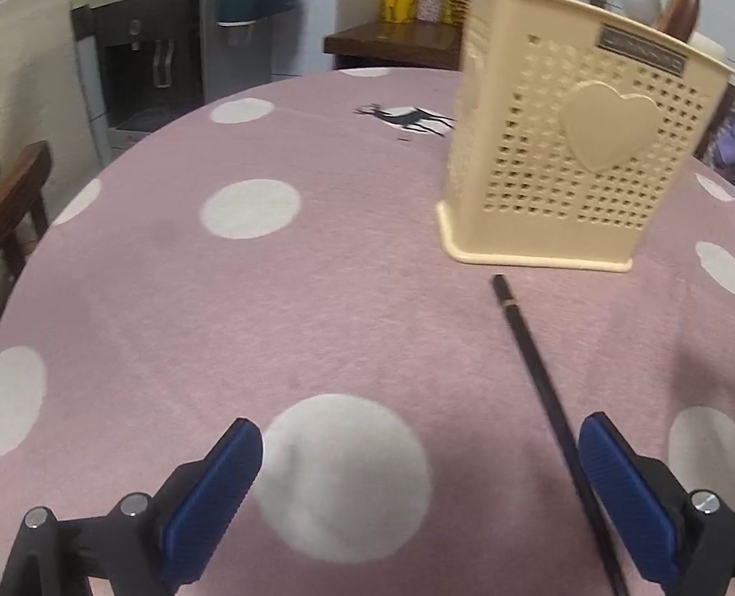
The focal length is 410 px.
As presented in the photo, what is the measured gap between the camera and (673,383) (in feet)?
0.57

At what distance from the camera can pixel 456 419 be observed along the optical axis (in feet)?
0.54

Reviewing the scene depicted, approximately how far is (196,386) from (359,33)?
2.719 feet

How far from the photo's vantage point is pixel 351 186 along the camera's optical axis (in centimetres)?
28.7

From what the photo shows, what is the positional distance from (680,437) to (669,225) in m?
0.22

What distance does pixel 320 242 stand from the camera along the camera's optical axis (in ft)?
0.80

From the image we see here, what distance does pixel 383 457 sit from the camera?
0.15 m

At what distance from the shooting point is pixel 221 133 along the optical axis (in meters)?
0.35

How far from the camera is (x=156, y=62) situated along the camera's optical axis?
0.65 m

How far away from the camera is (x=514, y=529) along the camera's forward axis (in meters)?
0.13

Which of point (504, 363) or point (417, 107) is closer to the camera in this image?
point (504, 363)

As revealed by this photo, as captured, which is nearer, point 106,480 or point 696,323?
point 106,480

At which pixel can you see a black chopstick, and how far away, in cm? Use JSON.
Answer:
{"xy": [559, 428], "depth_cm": 15.8}

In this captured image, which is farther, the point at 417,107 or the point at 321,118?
the point at 417,107

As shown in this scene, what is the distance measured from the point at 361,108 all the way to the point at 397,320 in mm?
291

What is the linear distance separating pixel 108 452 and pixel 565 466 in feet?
0.66

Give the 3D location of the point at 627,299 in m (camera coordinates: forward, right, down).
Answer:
(0.216, 0.160, 0.001)

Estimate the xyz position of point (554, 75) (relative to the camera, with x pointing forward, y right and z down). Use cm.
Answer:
(14.6, 7.9, -9.9)
